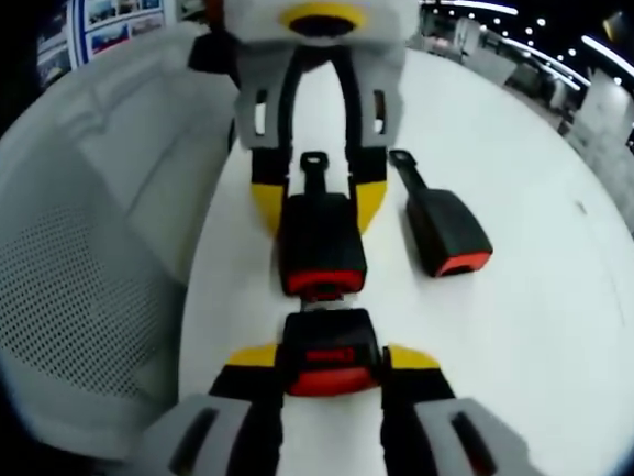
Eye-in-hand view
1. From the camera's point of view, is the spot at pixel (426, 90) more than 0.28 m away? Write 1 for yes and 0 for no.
1
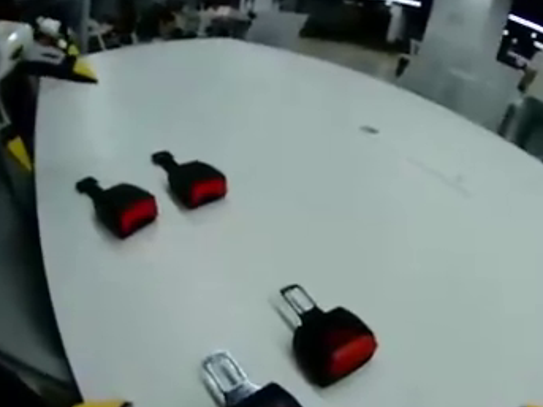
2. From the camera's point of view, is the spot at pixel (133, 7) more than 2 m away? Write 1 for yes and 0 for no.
1
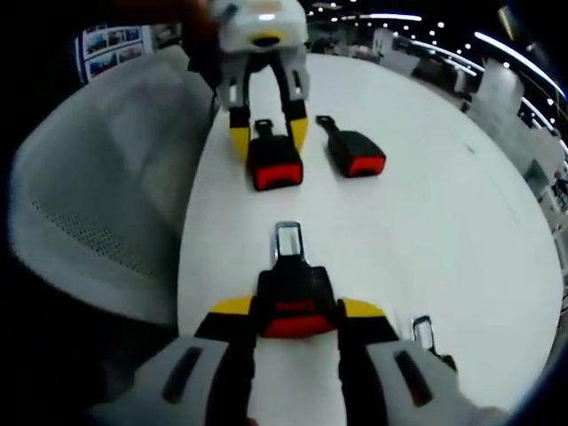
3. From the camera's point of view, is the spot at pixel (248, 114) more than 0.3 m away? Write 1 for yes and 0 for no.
0
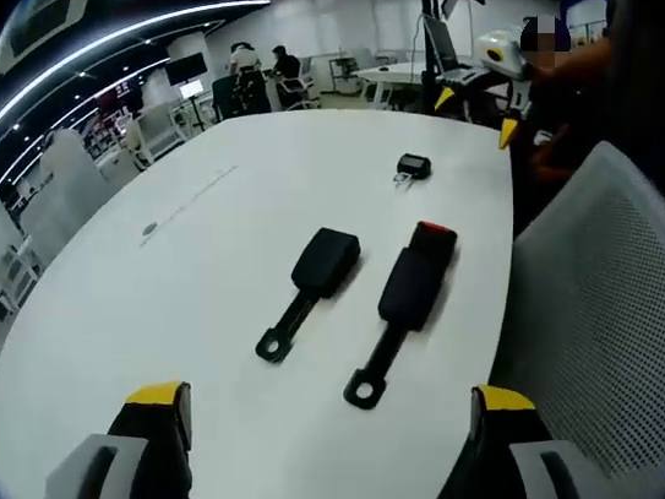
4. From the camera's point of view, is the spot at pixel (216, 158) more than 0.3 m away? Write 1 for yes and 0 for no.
1
